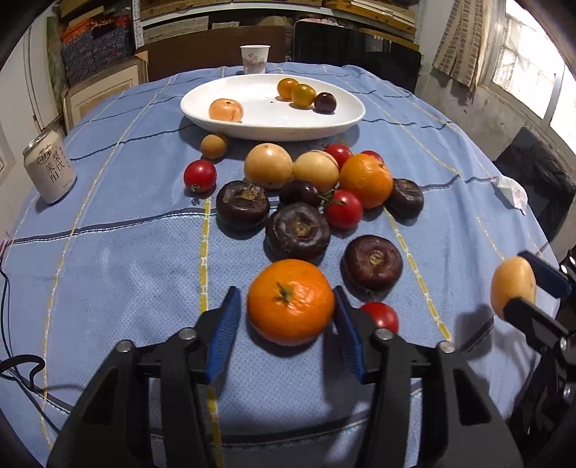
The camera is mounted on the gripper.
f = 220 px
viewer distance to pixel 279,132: 19.3 cm
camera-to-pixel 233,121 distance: 22.1 cm
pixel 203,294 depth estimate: 13.0 cm
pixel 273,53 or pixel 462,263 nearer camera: pixel 462,263
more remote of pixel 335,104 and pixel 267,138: pixel 335,104
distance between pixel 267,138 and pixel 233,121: 5.5 cm
